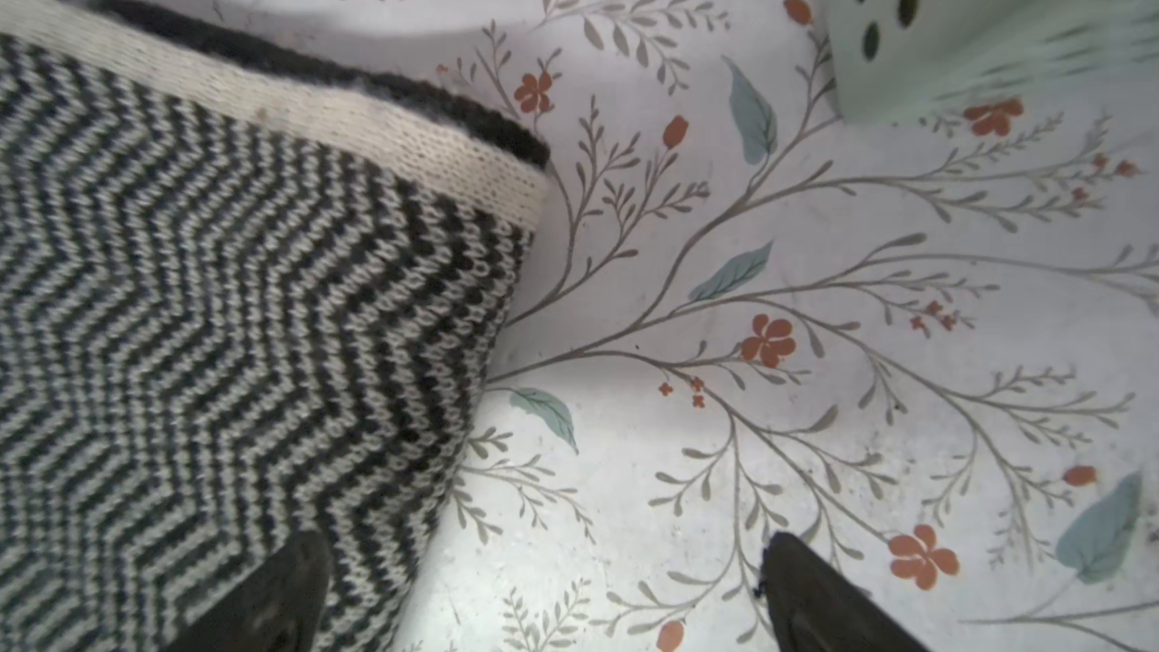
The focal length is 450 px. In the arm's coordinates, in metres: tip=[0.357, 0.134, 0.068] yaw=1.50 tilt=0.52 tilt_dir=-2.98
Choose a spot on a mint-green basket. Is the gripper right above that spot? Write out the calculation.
Mint-green basket: pixel (989, 29)
Spot straight below the gripper: (571, 477)
Gap right in the image ~ 0.082 m
Gap up in the image ~ 0.099 m
Image right, in the arm's axes = (cos(yaw), sin(yaw)) = (cos(1.50), sin(1.50)) = (0.071, 0.997)
Image up, in the arm's axes = (-sin(yaw), cos(yaw)) = (-0.997, 0.071)
Move = gap right * image right + gap up * image up = 0.082 * (0.071, 0.997) + 0.099 * (-0.997, 0.071) = (-0.093, 0.089) m
Target = tip + move = (0.357, 0.134) + (-0.093, 0.089) = (0.264, 0.223) m
Distance to move = sqrt((-0.093)**2 + 0.089**2) = 0.129 m
Lined up (within 0.02 m)? 0.129 >= 0.02, so no
